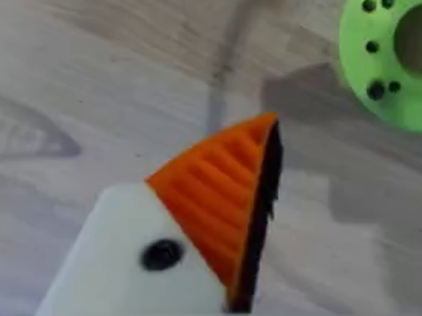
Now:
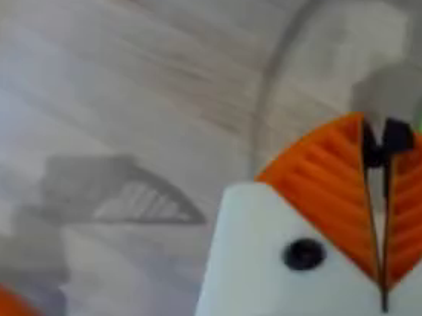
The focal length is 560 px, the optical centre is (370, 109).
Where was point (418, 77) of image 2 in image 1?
out of view
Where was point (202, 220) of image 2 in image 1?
[78, 151]
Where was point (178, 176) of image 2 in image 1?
[39, 96]
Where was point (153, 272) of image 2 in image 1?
[31, 219]
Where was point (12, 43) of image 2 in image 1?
out of view
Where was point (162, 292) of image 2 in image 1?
[47, 242]
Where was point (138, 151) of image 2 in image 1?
out of view
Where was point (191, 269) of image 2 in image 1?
[77, 211]
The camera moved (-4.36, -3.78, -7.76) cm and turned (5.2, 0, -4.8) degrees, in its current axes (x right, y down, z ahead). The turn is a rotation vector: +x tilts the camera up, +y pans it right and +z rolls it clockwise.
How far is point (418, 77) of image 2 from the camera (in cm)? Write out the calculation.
In image 1: out of view, so can't triangulate
Depth by eye ≈ 34.8 cm
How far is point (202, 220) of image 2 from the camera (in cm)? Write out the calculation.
In image 1: (78, 151)
Lens distortion: small
Corrected for the turn = (78, 151) rotated by (-5.2, 0, 4.8) degrees = (71, 178)
Parallax in x = 71 − 202 = -131 px
Pixels from centre = 71 − 370 = -299 px
Depth = (focal length × move right − pixels from centre × move ahead) / parallax = (560 × (-4.36) − (-299) × (-7.76)) / (-131) = (-2441.6 − 2320.24) / (-131) = -4761.84 / (-131) = 36.3 cm
